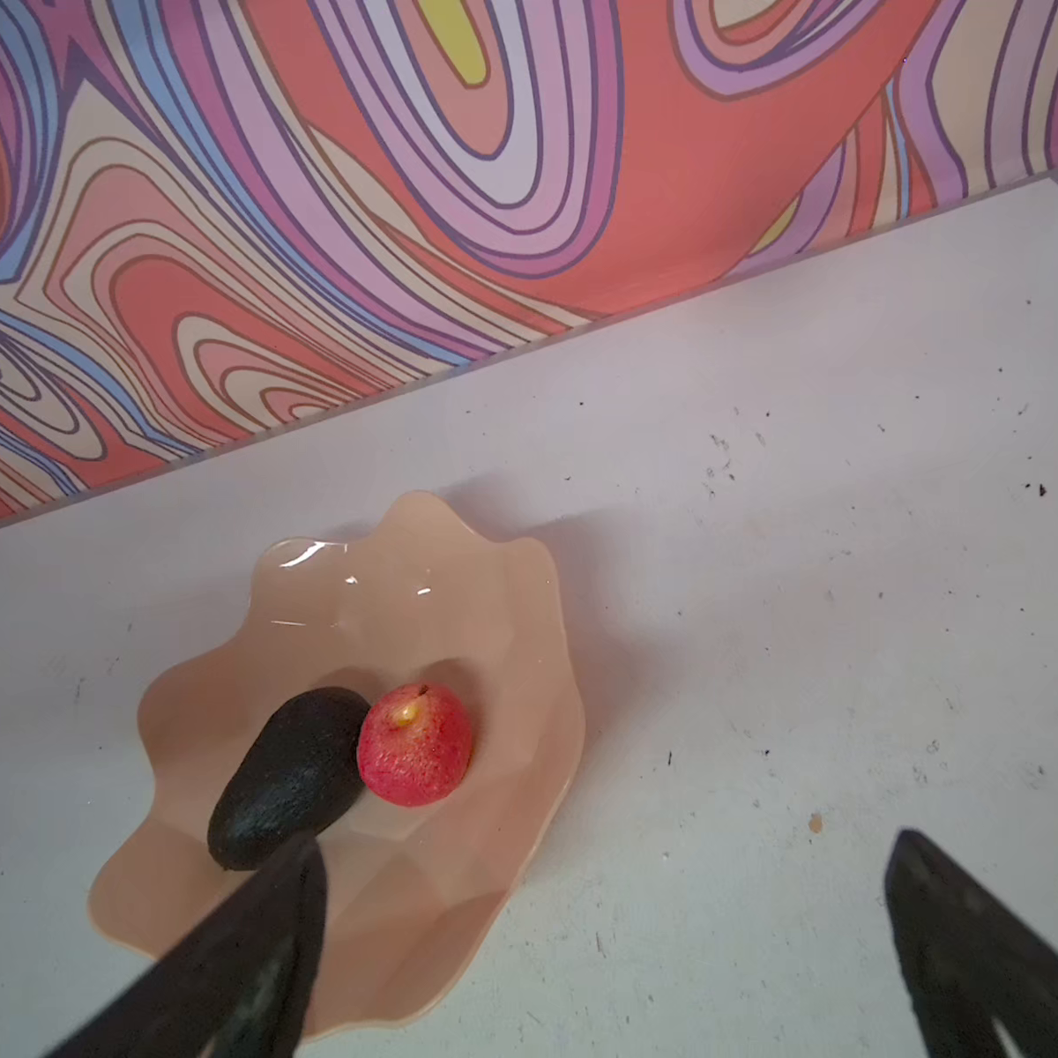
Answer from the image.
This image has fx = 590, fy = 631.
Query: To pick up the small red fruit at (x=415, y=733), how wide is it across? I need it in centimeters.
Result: 5.7 centimeters.
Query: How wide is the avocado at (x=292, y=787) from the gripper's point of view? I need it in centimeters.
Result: 5.9 centimeters.
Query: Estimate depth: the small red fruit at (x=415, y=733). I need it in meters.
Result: 0.303 meters.
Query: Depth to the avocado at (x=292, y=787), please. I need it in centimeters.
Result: 30.2 centimeters.
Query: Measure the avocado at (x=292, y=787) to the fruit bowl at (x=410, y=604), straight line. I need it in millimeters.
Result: 116 millimeters.
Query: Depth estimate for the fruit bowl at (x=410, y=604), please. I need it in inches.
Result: 15.0 inches.
